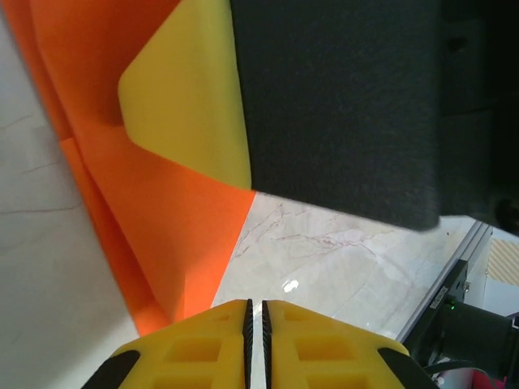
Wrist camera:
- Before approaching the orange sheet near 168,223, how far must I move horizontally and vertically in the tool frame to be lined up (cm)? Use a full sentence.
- The gripper should go 2.8 cm to the left and 2.0 cm up.
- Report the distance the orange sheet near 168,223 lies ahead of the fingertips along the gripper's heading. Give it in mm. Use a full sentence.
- The forward offset of the orange sheet near 168,223 from the gripper's fingertips along the gripper's axis is 19 mm.
